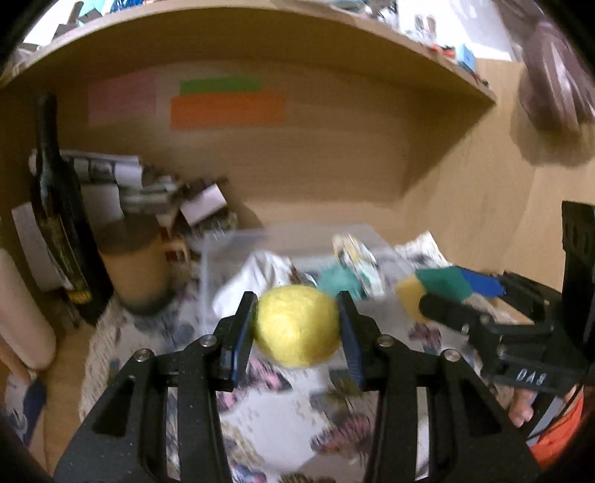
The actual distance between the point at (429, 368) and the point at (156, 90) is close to 46.8 cm.
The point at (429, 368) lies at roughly 6.6 cm from the camera.
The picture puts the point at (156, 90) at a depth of 27.2 cm.
